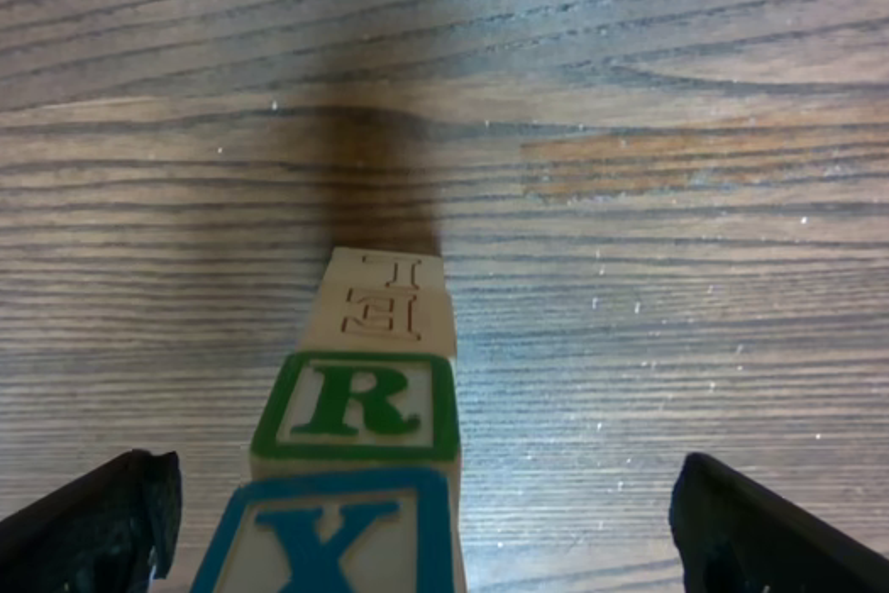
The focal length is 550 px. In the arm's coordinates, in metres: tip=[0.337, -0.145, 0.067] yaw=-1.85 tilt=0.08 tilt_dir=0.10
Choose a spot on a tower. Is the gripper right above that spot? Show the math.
Tower: pixel (366, 427)
Where the gripper would land: (409, 309)
Offset right in the image ≈ -0.004 m
Offset up in the image ≈ 0.018 m, ignoring height (the point only appears below the landing spot because of the viewpoint)
Image right, in the arm's axes = (cos(yaw), sin(yaw)) = (cos(-1.85), sin(-1.85)) = (-0.276, -0.961)
Image up, in the arm's axes = (-sin(yaw), cos(yaw)) = (0.961, -0.276)
Move = offset right · image right + offset up · image up = -0.004 · (-0.276, -0.961) + 0.018 · (0.961, -0.276) = (0.018, -0.001) m
Goal = tip + move = (0.337, -0.145) + (0.018, -0.001) = (0.355, -0.146) m
Length of the move = √(0.018² + (-0.001)²) = 0.018 m
Lined up (within 0.02 m)? 0.018 < 0.02, so yes
